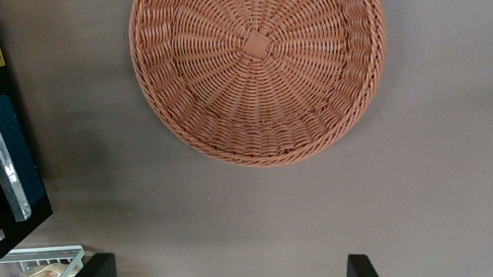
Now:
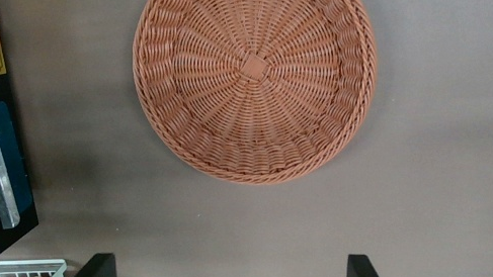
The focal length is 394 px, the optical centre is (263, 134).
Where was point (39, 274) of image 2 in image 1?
[59, 260]
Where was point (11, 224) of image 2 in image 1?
[23, 217]
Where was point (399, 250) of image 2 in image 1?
[415, 225]
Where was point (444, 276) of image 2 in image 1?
[463, 250]
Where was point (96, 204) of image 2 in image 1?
[107, 191]
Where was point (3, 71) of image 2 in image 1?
[2, 63]
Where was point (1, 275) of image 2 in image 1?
[23, 263]
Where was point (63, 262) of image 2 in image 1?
[80, 248]
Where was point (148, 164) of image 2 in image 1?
[155, 149]
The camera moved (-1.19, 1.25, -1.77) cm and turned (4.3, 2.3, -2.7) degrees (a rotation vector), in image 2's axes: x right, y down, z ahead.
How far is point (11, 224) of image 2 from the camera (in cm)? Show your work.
Match in image 1: (23, 217)
Lens distortion: small
Without the rotation = (23, 217) rotated by (-4.3, -2.3, 2.7) degrees = (-8, 239)
Disparity in x = -8 - 11 = -19 px
Pixels from centre = -8 - 263 = -271 px
Depth = (focal length * move right - pixels from centre * move ahead) / disparity = (394 * (-1.19) - (-271) * (-1.77)) / (-19) = (-468.86 - 479.67) / (-19) = -948.53 / (-19) = 49.9 cm
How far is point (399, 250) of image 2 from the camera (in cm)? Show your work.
Match in image 1: (415, 225)
Lens distortion: small
Without the rotation = (415, 225) rotated by (-4.3, -2.3, 2.7) degrees = (395, 262)
Disparity in y = 262 - 250 = 12 px
Pixels from centre = 262 - 134 = 128 px
Depth = (focal length * move down - pixels from centre * move ahead) / disparity = (394 * 1.25 - 128 * (-1.77)) / 12 = (492.5 - (-226.56)) / 12 = 719.06 / 12 = 59.9 cm
